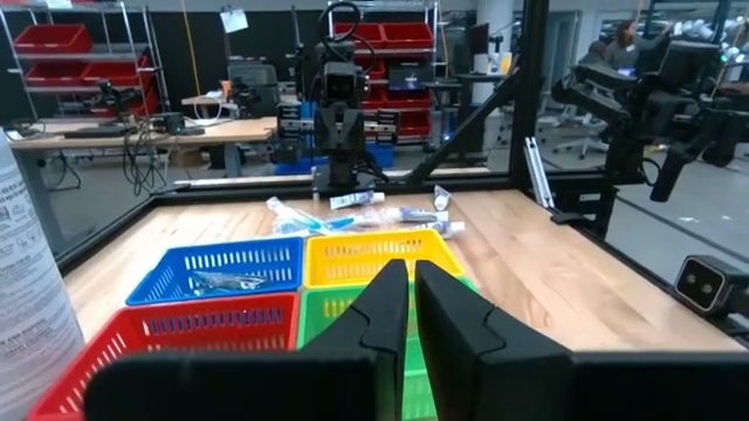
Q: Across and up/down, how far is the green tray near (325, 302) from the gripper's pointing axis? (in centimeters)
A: left by 5.6 centimetres, then down by 13.1 centimetres
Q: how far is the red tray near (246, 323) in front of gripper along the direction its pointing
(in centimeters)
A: 17.9 centimetres
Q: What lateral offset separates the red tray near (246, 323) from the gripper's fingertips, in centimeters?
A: left by 12.5 centimetres
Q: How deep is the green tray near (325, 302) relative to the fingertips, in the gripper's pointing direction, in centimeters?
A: 19.1 centimetres
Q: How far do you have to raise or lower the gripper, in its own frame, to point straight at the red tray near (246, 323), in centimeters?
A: down by 14.5 centimetres
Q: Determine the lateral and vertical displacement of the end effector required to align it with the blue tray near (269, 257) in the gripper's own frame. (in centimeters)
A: left by 13.5 centimetres, then down by 14.0 centimetres
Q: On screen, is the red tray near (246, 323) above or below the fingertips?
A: below
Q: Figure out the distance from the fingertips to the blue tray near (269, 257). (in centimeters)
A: 35.4 centimetres
